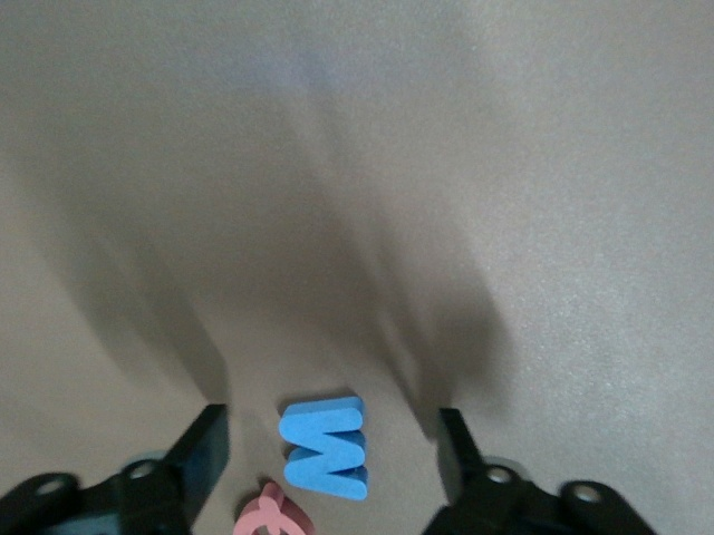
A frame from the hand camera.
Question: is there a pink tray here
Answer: no

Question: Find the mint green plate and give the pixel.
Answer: not in the image

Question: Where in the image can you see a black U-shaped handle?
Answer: not visible

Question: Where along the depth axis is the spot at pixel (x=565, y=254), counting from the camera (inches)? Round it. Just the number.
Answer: 5

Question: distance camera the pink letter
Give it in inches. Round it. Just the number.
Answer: 7

